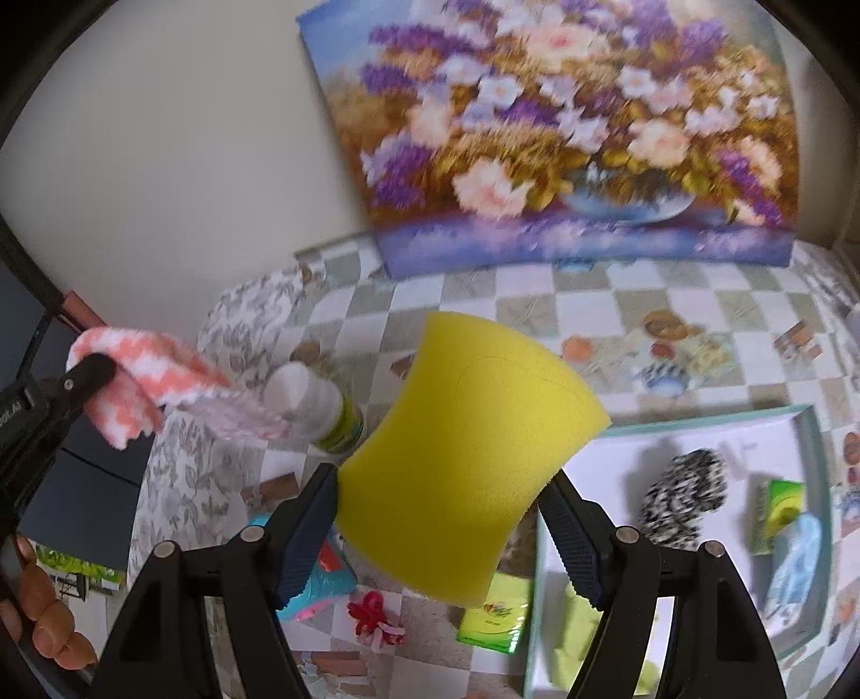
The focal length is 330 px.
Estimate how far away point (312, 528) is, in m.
0.086
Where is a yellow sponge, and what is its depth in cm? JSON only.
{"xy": [491, 413], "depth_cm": 10.3}
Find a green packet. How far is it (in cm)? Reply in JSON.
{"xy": [497, 625], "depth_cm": 18.5}
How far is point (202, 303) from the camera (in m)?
0.697
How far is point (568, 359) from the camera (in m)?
0.299
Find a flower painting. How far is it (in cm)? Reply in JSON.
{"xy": [497, 129], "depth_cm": 27.0}
